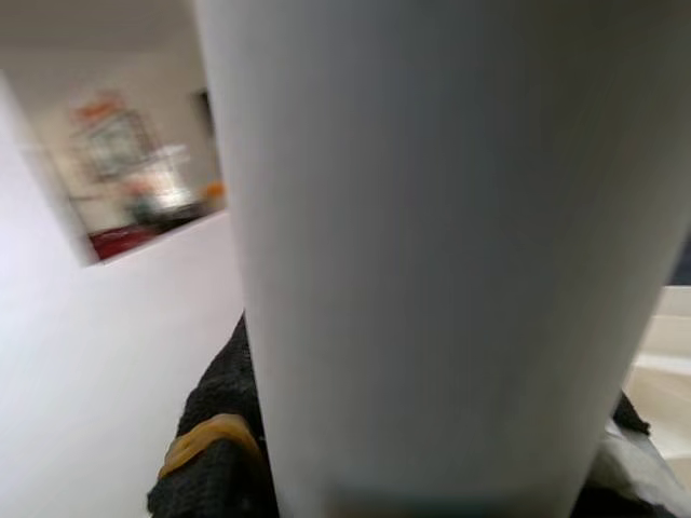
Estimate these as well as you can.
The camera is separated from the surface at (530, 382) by 50 millimeters.
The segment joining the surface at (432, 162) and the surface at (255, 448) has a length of 50 millimeters.
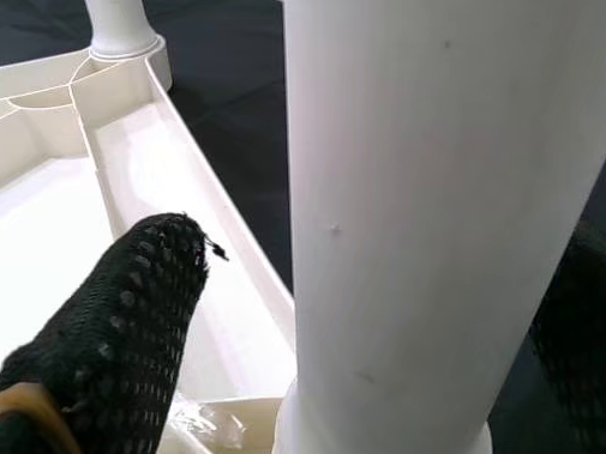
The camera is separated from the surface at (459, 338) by 60 millimeters.
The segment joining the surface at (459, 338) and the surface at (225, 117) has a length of 290 millimeters.
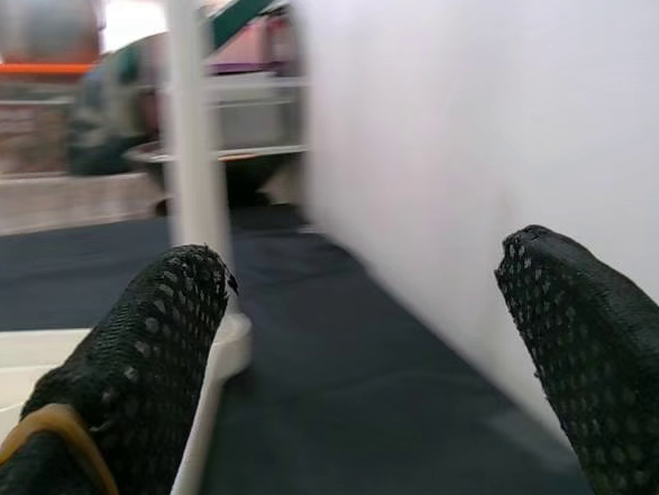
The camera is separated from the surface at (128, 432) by 60 millimeters.
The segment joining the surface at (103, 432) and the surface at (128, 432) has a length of 4 millimeters.
